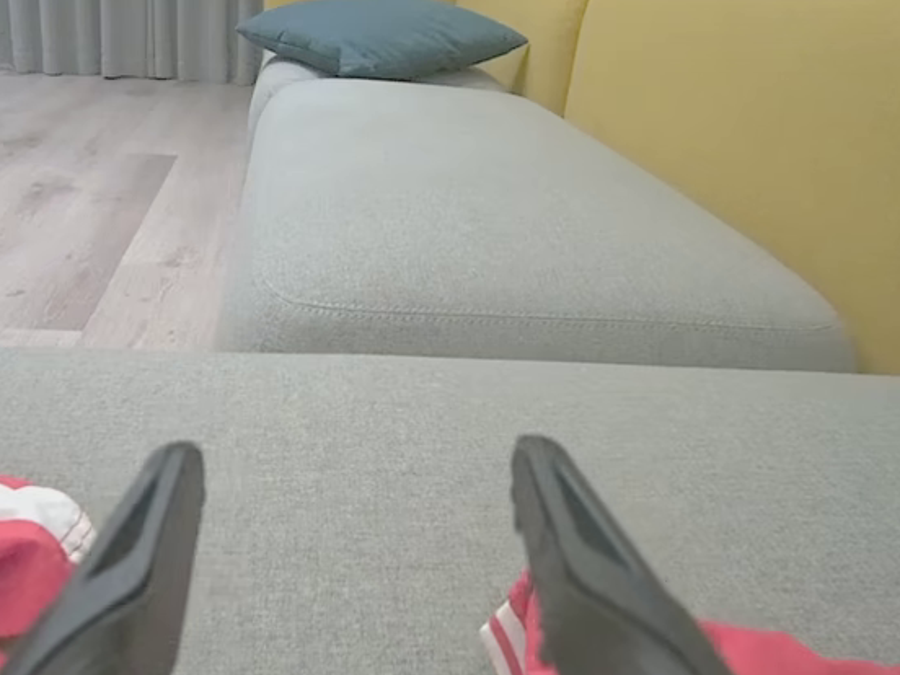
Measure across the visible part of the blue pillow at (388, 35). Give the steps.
True size ≈ 63.1 cm
Opposite edges: (242, 35), (520, 35)
Size in pixels = 520 − 242 = 278 px
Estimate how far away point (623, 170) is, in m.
1.06
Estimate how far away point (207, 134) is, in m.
2.67
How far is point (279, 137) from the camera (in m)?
1.12
